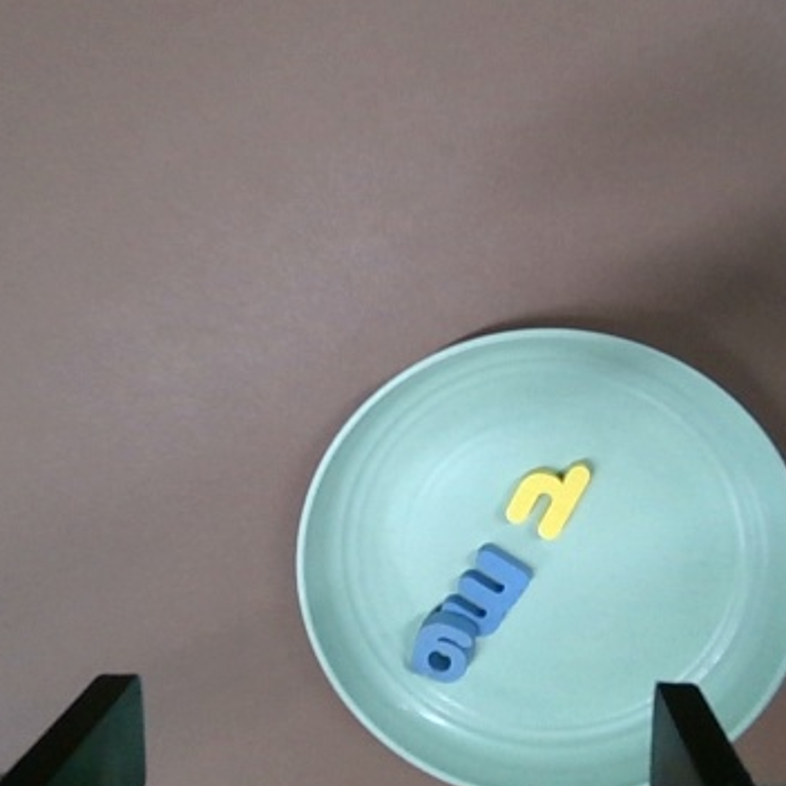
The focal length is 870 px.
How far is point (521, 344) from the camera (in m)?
0.326
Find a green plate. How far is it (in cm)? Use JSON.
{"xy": [717, 478], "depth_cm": 33.8}
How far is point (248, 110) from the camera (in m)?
0.335
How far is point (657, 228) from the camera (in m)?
0.329
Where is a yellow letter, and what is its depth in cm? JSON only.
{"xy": [557, 496], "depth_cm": 34.4}
